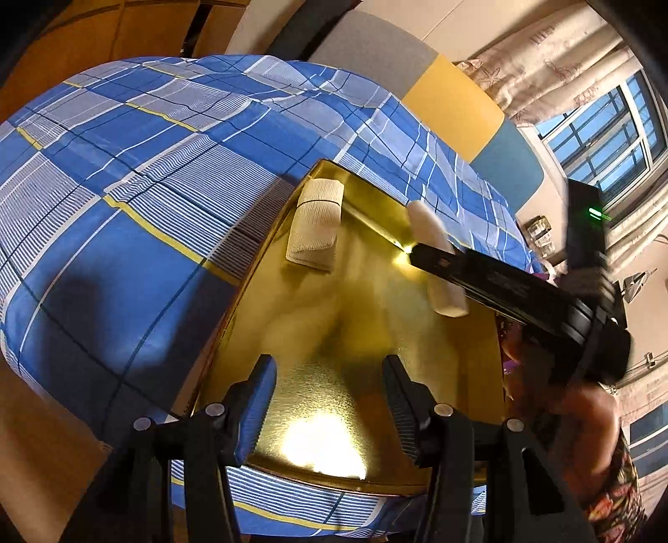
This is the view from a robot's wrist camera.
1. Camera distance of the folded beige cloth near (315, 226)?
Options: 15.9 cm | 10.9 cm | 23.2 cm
23.2 cm
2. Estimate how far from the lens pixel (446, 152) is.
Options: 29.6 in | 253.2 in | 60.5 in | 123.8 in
29.6 in
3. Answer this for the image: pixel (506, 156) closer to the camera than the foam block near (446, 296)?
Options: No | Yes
No
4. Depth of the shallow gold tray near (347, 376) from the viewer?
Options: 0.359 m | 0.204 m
0.204 m
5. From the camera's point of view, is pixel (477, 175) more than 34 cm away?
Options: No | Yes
Yes
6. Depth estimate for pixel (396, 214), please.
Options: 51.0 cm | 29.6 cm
29.6 cm
